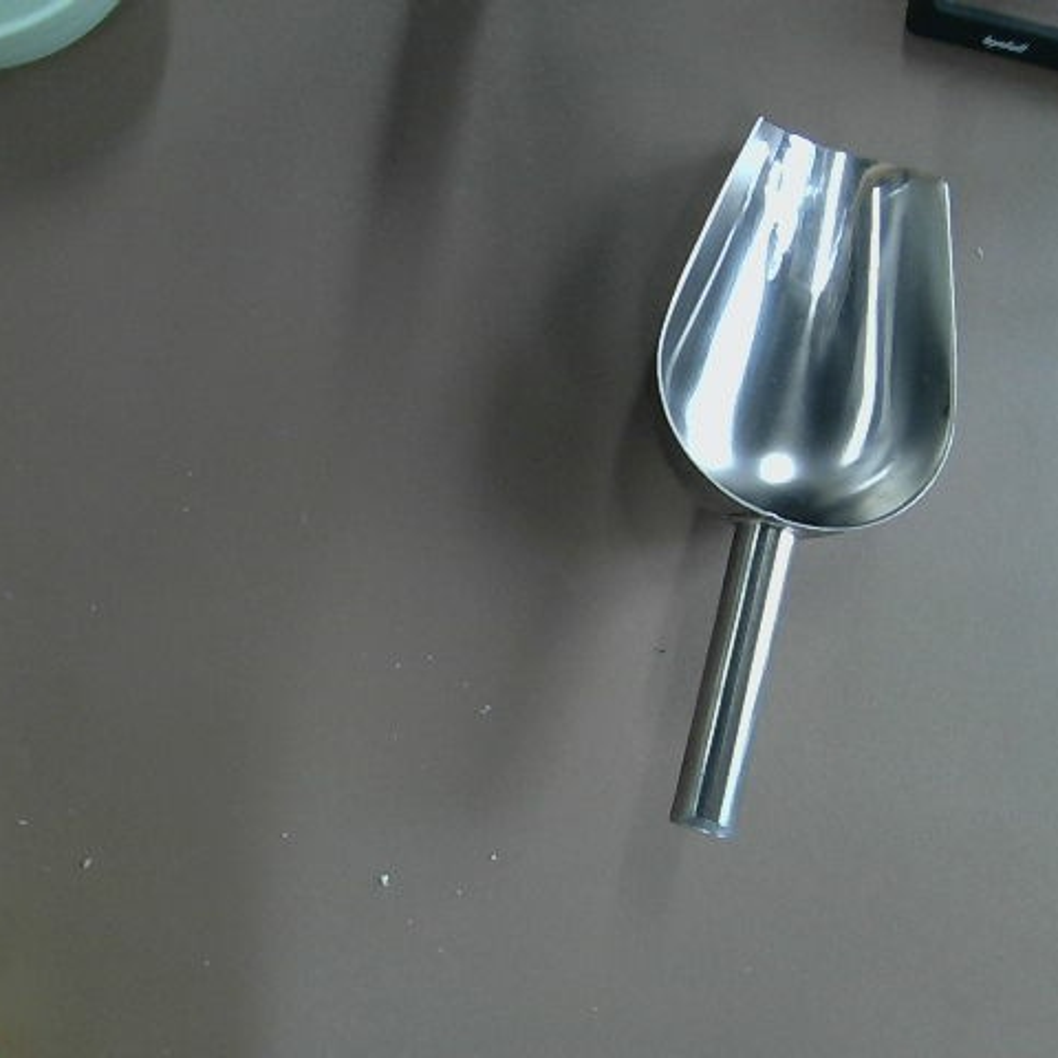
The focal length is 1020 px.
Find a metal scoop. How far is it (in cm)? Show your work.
Position in the image: (807, 353)
Edge pixels: (691, 478), (933, 478)
Size in pixels = 933 - 691 = 242 px
Actual size ≈ 7.8 cm
Depth = focal length * actual size / size in pixels = 1020 * 7.8 / 242 = 32.9 cm
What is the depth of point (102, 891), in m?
0.333
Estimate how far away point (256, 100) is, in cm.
34.7
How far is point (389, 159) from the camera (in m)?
0.349
